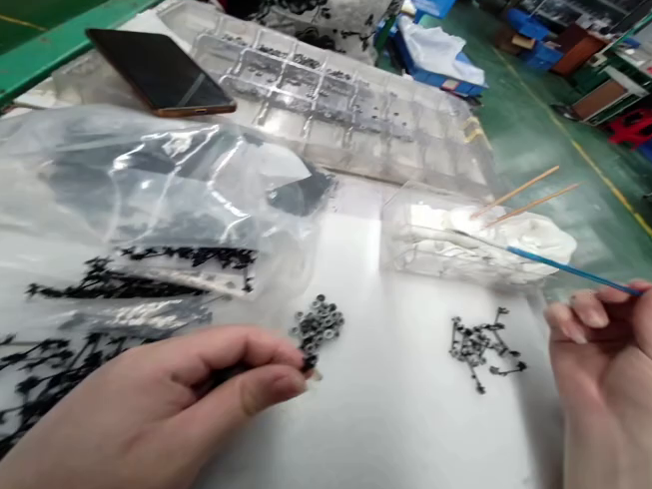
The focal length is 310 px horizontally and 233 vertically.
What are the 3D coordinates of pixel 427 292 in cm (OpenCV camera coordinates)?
(10.9, 6.6, 32.8)

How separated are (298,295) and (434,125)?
44.2 centimetres

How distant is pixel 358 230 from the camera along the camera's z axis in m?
0.35

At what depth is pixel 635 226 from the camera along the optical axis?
245.4cm

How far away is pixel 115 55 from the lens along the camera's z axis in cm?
30.1

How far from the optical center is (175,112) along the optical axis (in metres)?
0.28

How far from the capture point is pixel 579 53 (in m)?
3.26

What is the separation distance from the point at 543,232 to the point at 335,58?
0.54 m

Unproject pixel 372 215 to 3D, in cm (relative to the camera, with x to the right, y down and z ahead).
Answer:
(5.8, -4.8, 37.1)

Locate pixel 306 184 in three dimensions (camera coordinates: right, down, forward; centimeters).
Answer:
(-1.8, -7.8, 29.9)

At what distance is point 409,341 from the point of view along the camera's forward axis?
288mm

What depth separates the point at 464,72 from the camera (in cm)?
122.3

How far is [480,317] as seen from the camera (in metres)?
0.33

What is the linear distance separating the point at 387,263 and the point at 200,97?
29.5 centimetres

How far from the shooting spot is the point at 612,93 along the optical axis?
2.86 meters
